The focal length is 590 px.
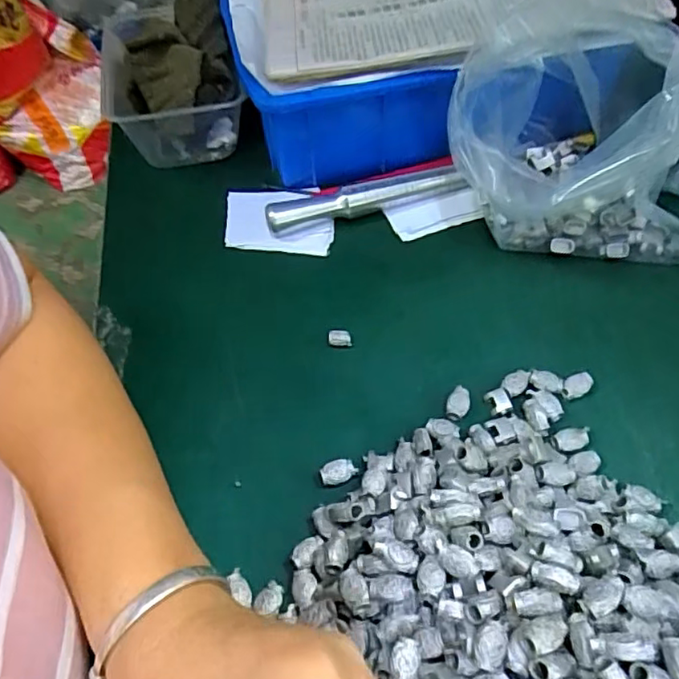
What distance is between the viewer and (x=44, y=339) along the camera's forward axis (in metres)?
0.273

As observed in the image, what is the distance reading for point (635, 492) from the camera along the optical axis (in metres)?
0.310

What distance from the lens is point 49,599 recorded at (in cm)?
20.8

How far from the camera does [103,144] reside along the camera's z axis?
5.769ft

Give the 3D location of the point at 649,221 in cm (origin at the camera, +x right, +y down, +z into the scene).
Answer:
(21.2, -8.0, 40.4)

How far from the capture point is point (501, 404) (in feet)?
1.133

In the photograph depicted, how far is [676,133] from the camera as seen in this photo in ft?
1.061

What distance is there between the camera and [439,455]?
31.4 cm

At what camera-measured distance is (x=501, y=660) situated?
23.8cm

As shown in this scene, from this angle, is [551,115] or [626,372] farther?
[551,115]

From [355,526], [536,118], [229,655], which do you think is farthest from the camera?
[536,118]

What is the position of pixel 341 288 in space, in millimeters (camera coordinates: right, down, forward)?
(1, -35, 411)

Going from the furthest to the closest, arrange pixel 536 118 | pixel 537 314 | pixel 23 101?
pixel 23 101, pixel 536 118, pixel 537 314

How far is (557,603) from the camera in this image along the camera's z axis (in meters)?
0.243

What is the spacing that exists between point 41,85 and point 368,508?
205.0 cm

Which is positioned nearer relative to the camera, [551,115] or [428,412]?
[428,412]

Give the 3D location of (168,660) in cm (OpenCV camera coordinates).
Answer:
(-5.4, 10.1, 18.6)

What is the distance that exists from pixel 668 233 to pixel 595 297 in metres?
0.075

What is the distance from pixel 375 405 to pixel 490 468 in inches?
2.93

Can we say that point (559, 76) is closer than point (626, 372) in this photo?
No

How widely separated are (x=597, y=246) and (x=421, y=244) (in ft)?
0.401

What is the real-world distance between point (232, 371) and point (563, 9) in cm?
31.2

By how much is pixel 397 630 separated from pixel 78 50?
7.529ft
